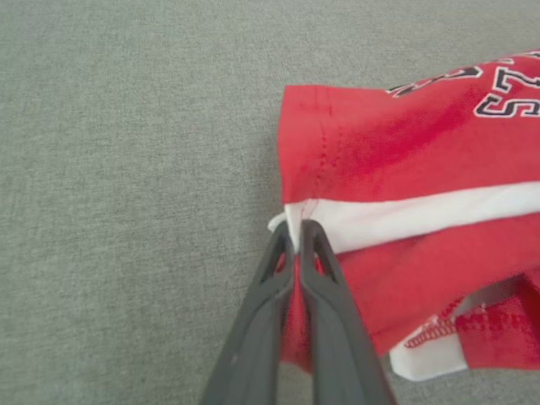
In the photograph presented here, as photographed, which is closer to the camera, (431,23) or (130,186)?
(130,186)

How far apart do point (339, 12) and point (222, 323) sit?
204mm

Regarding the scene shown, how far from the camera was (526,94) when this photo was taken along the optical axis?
113 mm

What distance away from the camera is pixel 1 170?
140 millimetres

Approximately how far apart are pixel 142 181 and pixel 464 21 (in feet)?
0.773

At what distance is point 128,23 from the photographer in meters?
0.199

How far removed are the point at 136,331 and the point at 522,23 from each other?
1.009ft

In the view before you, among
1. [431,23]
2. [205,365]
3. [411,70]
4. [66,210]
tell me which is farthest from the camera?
[431,23]

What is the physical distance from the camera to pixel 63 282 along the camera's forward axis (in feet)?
0.386

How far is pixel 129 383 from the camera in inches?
4.11

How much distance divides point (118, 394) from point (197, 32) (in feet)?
0.585

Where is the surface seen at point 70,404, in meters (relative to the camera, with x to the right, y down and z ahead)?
(-0.057, 0.058, 0.101)

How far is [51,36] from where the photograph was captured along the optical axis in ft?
0.621

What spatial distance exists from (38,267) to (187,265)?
4.9 centimetres

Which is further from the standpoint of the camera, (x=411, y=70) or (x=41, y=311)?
(x=411, y=70)

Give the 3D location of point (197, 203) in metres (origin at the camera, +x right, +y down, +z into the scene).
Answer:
(-0.028, 0.000, 0.134)

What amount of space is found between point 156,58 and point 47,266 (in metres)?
0.115

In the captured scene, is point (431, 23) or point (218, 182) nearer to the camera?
point (218, 182)

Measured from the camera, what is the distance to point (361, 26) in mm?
210

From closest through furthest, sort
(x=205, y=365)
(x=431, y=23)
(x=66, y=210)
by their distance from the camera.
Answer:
(x=205, y=365), (x=66, y=210), (x=431, y=23)

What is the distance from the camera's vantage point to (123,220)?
13.0 centimetres

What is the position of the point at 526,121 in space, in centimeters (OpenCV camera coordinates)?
(8.7, -2.8, 11.2)

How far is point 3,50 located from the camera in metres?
0.182
